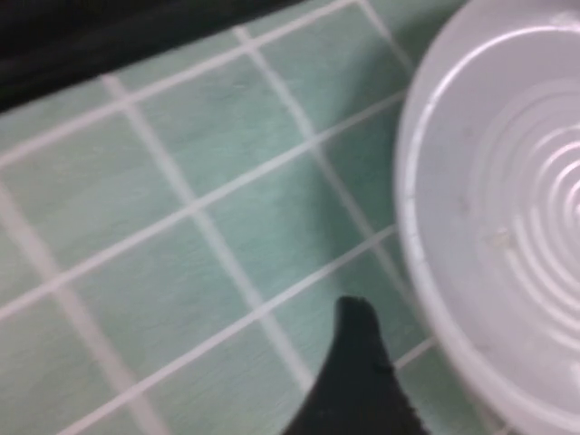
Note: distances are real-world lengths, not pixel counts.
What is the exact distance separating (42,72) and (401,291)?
0.465 feet

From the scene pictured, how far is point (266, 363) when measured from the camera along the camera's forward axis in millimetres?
184

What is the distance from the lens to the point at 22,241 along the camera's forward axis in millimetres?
176

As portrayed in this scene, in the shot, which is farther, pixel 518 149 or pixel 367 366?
pixel 518 149

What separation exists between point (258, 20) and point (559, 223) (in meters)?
0.135

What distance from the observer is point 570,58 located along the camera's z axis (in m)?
0.220

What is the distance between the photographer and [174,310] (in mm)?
182

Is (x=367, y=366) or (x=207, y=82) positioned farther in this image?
(x=207, y=82)

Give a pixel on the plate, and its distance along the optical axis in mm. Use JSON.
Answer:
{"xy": [508, 208], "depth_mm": 204}

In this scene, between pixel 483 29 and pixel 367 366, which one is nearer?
pixel 367 366

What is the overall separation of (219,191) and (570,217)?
0.431 feet

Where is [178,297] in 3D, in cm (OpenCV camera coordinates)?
(-3.5, 2.4, 18.2)

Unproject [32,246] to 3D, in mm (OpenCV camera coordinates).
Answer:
(-80, 7, 177)

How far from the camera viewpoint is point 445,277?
0.193 meters

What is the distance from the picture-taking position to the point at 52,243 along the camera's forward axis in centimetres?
17.8

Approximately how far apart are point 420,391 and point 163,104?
5.24 inches

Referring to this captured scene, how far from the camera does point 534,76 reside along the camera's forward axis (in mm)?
215

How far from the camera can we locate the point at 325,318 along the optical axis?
0.190 metres
